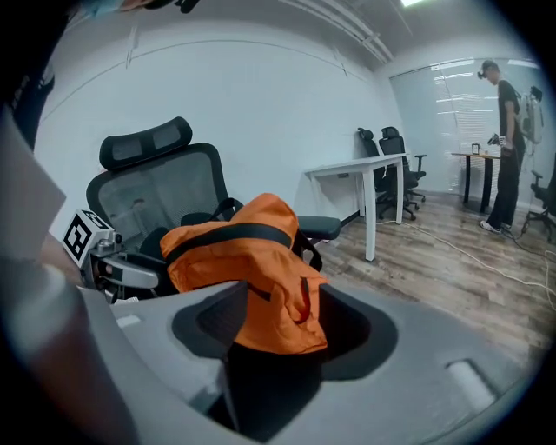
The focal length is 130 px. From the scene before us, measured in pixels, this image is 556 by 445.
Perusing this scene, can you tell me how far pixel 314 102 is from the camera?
3.559ft

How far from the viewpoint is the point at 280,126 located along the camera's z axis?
980mm

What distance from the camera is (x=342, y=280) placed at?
87.6 cm

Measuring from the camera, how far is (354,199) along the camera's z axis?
162.5 centimetres

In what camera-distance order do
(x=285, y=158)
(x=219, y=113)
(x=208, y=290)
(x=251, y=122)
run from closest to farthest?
(x=208, y=290) < (x=219, y=113) < (x=251, y=122) < (x=285, y=158)

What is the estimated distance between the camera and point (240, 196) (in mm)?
949

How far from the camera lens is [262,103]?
2.857ft

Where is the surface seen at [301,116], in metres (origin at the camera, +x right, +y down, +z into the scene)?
(0.198, -0.945, 1.049)

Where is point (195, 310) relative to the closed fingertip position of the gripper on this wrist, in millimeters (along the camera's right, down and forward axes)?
(-35, -7, -56)

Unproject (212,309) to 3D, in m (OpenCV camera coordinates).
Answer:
(-0.036, 0.049, 0.057)

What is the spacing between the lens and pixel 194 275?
186 mm

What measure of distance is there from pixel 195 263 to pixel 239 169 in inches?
33.81

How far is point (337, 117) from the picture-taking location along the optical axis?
4.120 ft

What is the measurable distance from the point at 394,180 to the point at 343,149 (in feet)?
2.663

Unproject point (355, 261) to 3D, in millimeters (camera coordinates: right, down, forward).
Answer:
(649, 373, 1004)

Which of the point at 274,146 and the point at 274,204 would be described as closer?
the point at 274,204

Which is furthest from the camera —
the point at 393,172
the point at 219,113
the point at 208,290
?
the point at 393,172

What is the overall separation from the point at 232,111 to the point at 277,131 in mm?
391

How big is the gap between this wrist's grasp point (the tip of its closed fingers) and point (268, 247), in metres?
0.031

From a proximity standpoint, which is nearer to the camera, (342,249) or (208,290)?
(208,290)

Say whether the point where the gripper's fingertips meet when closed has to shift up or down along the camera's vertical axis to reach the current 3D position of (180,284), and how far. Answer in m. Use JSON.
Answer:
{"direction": "down", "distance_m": 0.065}

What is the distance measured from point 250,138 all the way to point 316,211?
0.910 meters

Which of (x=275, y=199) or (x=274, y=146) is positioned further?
(x=274, y=146)

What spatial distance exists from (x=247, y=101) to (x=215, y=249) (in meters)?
1.170

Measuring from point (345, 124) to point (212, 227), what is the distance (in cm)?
188.3

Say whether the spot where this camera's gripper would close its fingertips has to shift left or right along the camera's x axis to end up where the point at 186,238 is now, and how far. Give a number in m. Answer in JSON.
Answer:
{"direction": "left", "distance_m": 0.131}

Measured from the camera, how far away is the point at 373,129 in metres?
1.656
